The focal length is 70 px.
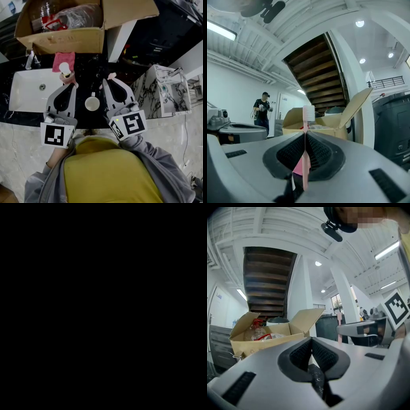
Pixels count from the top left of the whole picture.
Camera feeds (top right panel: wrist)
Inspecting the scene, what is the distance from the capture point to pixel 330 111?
1.249 metres

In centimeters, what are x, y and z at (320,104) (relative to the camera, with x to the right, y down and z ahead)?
(46.1, 11.0, 251.2)

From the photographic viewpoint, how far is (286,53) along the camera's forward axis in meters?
1.303

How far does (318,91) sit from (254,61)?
243.0cm

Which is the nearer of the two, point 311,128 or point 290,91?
point 311,128

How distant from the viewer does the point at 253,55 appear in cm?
136.7

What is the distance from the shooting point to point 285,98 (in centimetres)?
312.4

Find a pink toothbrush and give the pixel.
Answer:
[306, 162]

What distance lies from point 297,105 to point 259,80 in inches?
87.85

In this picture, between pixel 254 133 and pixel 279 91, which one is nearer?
pixel 254 133

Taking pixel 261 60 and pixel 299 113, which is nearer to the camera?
pixel 299 113

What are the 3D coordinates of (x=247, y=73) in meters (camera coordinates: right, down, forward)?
(-2.100, -0.945, 1.653)

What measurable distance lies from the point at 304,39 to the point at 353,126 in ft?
6.408

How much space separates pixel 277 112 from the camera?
2.695m

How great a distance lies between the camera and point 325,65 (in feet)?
4.960

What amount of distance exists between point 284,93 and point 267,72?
137.0 cm

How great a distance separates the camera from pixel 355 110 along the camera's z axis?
266 millimetres

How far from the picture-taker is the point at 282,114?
2.881 m
